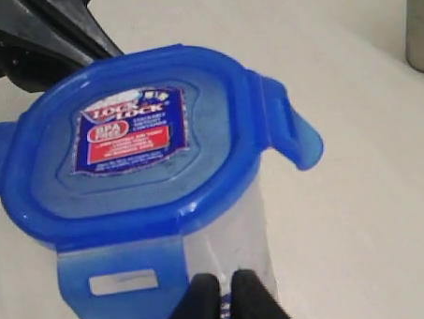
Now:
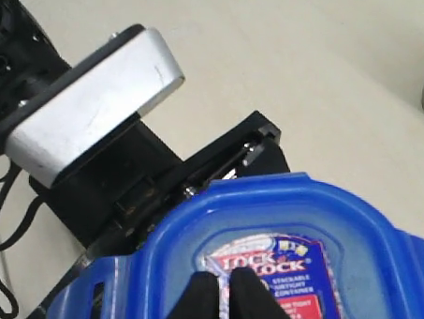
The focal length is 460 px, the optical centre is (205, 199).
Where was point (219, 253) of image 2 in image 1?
[92, 108]
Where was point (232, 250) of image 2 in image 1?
[103, 105]
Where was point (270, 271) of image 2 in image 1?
[132, 114]
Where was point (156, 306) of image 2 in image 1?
[33, 152]
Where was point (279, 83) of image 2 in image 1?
[265, 51]
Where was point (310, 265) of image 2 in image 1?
[167, 106]
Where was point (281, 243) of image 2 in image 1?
[146, 94]
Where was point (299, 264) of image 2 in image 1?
[159, 106]
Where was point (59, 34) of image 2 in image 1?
hidden
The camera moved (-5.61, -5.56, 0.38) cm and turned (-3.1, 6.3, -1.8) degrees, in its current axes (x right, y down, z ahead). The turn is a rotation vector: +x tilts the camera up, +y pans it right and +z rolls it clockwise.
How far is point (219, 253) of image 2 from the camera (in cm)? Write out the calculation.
In image 1: (92, 108)
Lens distortion: small
Corrected for the turn = (92, 108) rotated by (3.1, -6.3, 1.8) degrees = (38, 74)
Parallax in x = 38 - 219 = -181 px
Pixels from centre = 38 - 205 = -167 px
Depth = (focal length * move right - pixels from centre * move ahead) / parallax = (460 * (-5.61) - (-167) * 0.38) / (-181) = (-2580.6 - (-63.46)) / (-181) = -2517.14 / (-181) = 13.9 cm
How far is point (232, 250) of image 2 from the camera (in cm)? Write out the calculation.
In image 1: (103, 105)
Lens distortion: small
Corrected for the turn = (103, 105) rotated by (3.1, -6.3, 1.8) degrees = (50, 71)
Parallax in x = 50 - 232 = -182 px
Pixels from centre = 50 - 205 = -155 px
Depth = (focal length * move right - pixels from centre * move ahead) / parallax = (460 * (-5.61) - (-155) * 0.38) / (-182) = (-2580.6 - (-58.9)) / (-182) = -2521.7 / (-182) = 13.9 cm
